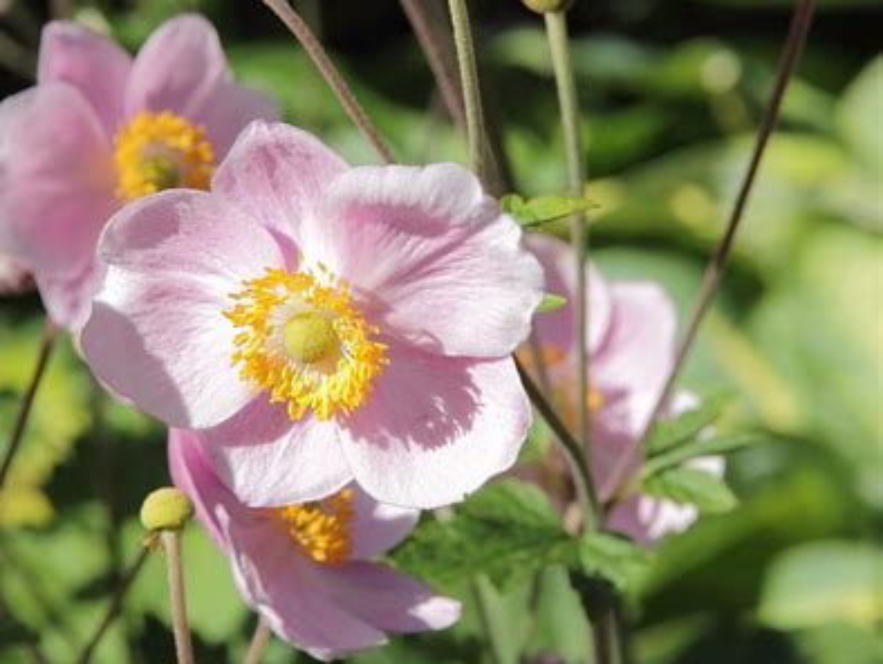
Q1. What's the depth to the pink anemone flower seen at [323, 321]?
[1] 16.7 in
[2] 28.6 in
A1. [1]

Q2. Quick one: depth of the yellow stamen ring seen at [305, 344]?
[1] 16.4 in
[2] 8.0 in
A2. [1]

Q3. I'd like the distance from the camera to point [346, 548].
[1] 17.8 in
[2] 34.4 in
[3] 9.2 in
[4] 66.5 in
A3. [1]

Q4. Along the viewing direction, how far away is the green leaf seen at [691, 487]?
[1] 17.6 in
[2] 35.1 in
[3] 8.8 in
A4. [1]

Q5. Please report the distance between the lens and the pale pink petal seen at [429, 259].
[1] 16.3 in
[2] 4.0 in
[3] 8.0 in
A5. [1]

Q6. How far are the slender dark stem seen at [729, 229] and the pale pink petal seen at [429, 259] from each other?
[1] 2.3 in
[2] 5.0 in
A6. [1]

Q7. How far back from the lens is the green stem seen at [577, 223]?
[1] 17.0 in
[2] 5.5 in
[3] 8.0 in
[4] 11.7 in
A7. [1]

